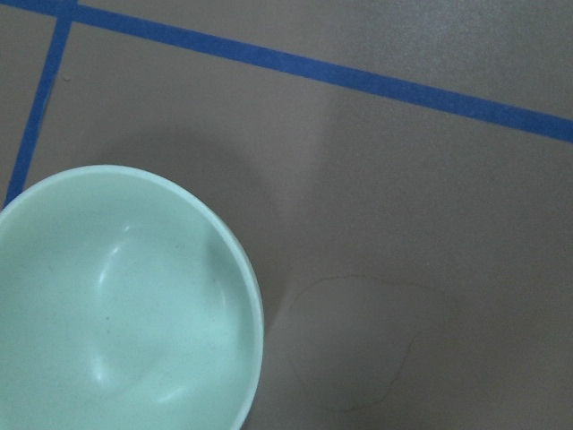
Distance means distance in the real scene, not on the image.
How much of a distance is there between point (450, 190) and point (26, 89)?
0.241 m

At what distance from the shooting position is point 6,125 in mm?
240

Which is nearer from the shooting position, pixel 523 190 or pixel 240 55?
pixel 523 190

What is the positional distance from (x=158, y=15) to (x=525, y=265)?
227 mm

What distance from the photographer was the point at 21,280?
0.623 feet

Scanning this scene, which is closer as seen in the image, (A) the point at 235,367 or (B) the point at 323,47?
(A) the point at 235,367

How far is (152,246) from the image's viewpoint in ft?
0.697

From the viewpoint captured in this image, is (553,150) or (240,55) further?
(240,55)

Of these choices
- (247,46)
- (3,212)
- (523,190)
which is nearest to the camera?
(3,212)

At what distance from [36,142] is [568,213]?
0.922ft

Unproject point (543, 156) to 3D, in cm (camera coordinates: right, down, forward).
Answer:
(11.9, -2.7, 19.2)

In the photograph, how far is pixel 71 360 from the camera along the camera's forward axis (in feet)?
0.669

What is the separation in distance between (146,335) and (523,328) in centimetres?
18.4

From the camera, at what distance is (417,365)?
20.0 cm

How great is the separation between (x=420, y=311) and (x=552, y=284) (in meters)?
0.061

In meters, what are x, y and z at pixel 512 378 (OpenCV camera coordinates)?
(0.106, 0.077, 0.193)

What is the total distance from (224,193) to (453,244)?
0.117 meters

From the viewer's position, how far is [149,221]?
202 mm

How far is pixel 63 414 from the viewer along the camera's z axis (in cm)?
19.0

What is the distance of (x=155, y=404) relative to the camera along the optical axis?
203mm

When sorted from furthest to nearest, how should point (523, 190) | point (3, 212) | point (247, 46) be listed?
point (247, 46) > point (523, 190) > point (3, 212)

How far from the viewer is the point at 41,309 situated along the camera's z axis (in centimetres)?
19.8

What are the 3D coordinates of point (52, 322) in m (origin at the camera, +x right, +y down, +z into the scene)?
(-0.115, 0.053, 0.202)
